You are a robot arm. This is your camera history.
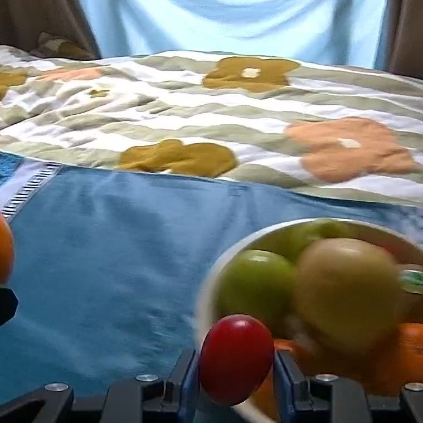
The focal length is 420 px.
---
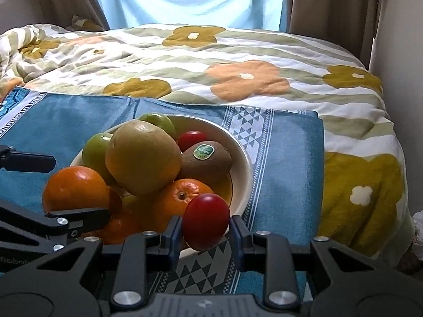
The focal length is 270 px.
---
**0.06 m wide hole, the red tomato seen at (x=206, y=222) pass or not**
yes

